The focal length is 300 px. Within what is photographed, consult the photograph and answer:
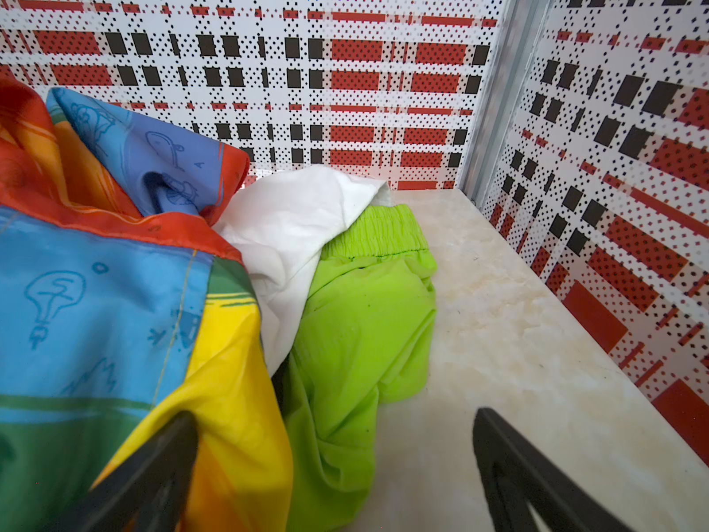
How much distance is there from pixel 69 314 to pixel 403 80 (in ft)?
1.476

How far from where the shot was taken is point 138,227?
112 mm

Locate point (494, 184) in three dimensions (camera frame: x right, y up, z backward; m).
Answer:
(0.217, 0.120, -0.479)

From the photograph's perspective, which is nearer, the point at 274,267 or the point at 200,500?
the point at 200,500

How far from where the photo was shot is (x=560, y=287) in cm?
36.6

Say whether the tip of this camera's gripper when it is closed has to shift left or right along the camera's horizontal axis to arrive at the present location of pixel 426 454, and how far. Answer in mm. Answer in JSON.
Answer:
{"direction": "right", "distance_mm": 51}

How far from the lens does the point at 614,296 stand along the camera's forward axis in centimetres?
30.7

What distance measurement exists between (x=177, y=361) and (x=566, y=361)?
0.914ft

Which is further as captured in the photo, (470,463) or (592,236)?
(592,236)

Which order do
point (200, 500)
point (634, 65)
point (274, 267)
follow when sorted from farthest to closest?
point (634, 65) > point (274, 267) > point (200, 500)

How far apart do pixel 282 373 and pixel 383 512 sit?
0.089 metres

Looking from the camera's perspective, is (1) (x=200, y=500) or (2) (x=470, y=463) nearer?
(1) (x=200, y=500)

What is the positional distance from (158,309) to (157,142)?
12.2cm

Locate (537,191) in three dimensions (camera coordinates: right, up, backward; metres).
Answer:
(0.231, 0.089, -0.393)

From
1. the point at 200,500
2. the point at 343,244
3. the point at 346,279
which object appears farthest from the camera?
the point at 343,244

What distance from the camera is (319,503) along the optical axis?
15.5 cm

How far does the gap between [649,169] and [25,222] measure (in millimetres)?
408

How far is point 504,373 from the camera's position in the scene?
23.7 centimetres

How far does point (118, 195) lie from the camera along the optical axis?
14.9 cm

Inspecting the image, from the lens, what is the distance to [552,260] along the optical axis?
14.82 inches

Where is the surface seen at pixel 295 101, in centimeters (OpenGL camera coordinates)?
(-8.6, 22.2, -42.0)

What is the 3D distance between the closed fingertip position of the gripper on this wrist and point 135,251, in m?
0.090

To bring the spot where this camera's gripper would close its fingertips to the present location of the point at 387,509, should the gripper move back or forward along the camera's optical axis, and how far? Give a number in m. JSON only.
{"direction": "forward", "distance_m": 0.073}

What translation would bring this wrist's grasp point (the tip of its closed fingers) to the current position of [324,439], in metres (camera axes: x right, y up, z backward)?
(-0.010, -0.041, -0.070)

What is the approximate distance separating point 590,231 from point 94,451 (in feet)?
1.345

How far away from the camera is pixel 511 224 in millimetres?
444

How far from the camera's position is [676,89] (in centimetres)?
24.8
